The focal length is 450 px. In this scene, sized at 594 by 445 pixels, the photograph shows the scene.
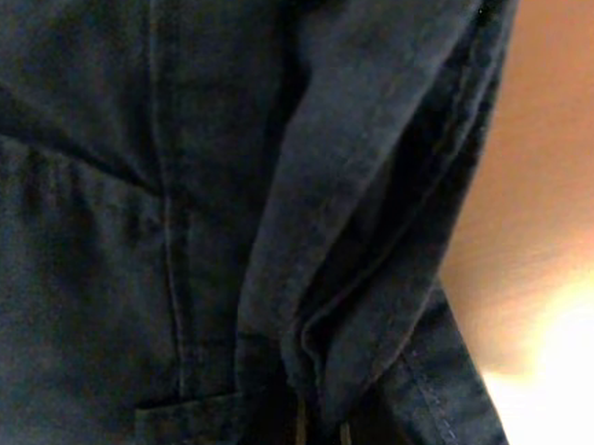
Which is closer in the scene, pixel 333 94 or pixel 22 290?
pixel 333 94

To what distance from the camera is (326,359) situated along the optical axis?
0.289 ft

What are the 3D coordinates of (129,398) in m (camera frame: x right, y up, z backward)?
(-0.042, -0.045, -0.115)

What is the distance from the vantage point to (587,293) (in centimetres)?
8.8

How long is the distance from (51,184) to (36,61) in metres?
0.028

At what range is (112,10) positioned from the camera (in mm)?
96

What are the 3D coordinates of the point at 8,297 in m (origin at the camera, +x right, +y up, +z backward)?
(-0.072, -0.019, -0.115)

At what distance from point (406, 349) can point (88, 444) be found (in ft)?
0.290

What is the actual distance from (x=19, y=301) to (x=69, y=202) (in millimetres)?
29

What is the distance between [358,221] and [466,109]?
33 mm

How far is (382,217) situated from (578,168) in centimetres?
4.1

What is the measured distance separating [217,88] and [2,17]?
48 mm

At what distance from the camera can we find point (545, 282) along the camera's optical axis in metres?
0.090

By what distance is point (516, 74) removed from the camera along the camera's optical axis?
0.092 meters

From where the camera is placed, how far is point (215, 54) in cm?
9.7

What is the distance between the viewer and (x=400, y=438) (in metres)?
0.059

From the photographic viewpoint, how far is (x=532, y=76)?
0.090 m

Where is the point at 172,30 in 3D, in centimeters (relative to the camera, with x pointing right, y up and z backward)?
(-2.6, 4.1, -9.6)

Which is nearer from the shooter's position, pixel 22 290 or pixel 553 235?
pixel 553 235

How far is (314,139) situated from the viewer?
95 mm

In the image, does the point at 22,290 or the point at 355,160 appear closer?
the point at 355,160
